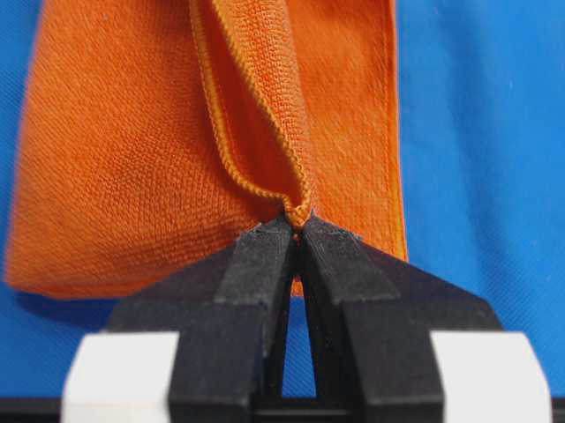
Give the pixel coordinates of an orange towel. column 133, row 166
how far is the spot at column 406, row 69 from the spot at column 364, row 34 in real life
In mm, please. Approximately 26 mm.
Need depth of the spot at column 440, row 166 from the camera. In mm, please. Approximately 224 mm.
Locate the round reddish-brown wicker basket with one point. I can't spot any round reddish-brown wicker basket.
